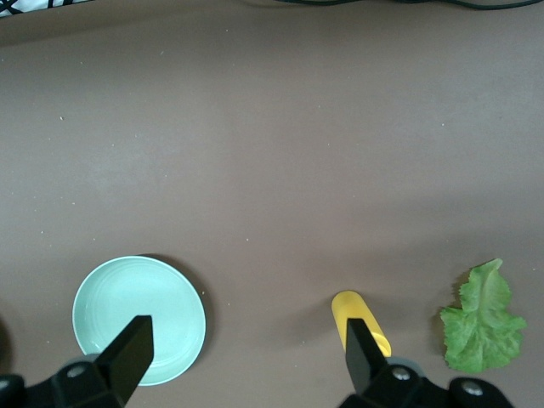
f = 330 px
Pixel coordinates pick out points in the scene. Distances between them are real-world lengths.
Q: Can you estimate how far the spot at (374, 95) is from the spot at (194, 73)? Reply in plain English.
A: ~254 mm
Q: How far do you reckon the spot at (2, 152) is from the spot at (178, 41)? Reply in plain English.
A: Roughly 313 mm in a straight line.
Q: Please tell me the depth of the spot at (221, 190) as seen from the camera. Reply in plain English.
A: Close to 478 mm.
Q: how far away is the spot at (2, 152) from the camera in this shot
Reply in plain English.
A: Somewhere near 490 mm.
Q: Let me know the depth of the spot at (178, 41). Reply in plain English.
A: About 460 mm.
